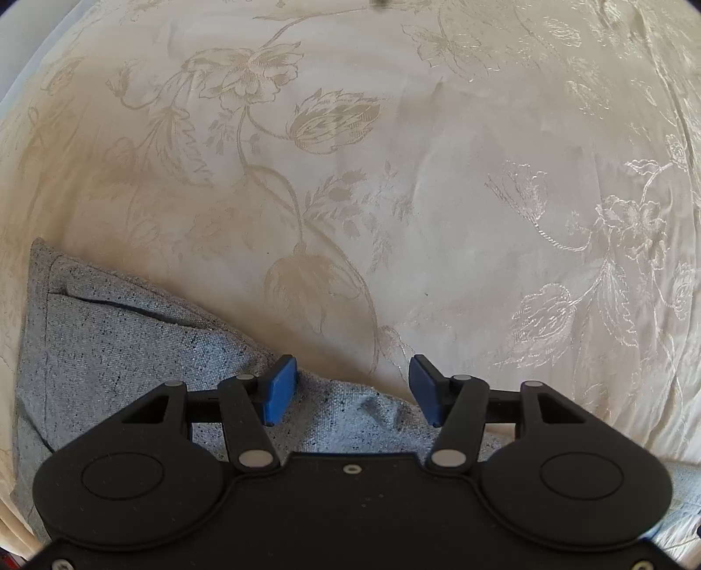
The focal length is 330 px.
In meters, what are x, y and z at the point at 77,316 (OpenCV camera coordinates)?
(-0.211, 0.022, 0.181)

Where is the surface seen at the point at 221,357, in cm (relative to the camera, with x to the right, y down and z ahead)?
(-8.2, 4.4, 18.8)

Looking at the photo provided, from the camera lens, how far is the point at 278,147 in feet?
0.705

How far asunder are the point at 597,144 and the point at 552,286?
165 mm

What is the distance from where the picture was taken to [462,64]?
0.746 ft

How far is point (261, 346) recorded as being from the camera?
201 mm

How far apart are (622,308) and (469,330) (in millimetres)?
158

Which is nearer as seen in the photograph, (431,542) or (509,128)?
(431,542)

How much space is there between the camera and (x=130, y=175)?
0.216 metres

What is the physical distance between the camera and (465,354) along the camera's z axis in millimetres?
203

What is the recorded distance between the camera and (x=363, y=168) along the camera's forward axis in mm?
214

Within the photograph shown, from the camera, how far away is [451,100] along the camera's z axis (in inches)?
8.76

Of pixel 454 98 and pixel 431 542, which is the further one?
pixel 454 98

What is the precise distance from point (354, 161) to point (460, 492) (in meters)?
0.209

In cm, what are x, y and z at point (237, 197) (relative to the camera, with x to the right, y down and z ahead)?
(-8.2, -6.4, 21.4)

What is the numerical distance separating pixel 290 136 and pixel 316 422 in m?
0.193

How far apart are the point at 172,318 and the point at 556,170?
1.027 feet

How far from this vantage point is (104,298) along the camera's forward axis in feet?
0.602

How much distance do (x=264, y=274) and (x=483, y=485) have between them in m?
0.182

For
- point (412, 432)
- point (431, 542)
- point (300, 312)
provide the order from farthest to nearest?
point (300, 312) > point (412, 432) > point (431, 542)

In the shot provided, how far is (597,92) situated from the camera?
0.776ft

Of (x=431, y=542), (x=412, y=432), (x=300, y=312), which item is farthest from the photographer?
(x=300, y=312)
